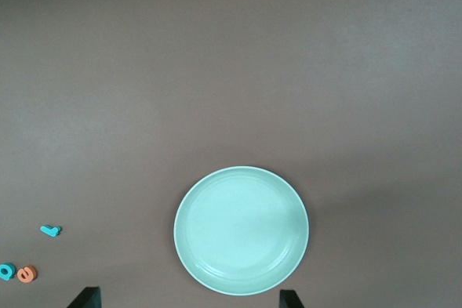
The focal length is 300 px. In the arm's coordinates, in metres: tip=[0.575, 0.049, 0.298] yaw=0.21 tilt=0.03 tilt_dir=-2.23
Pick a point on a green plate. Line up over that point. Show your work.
Green plate: at (241, 229)
Spot straight below the gripper: (207, 198)
Offset right in the image ≈ 0.051 m
Offset up in the image ≈ -0.048 m
Image right, in the arm's axes = (cos(yaw), sin(yaw)) = (cos(0.21), sin(0.21)) = (0.978, 0.208)
Image up, in the arm's axes = (-sin(yaw), cos(yaw)) = (-0.208, 0.978)
Move = offset right * image right + offset up * image up = 0.051 * (0.978, 0.208) + (-0.048) * (-0.208, 0.978) = (0.060, -0.036) m
Goal = tip + move = (0.575, 0.049) + (0.060, -0.036) = (0.635, 0.013) m
Distance to move = sqrt(0.060^2 + (-0.036)^2) = 0.070 m
Already lined up (within 0.02 m)? 0.070 >= 0.02, so no
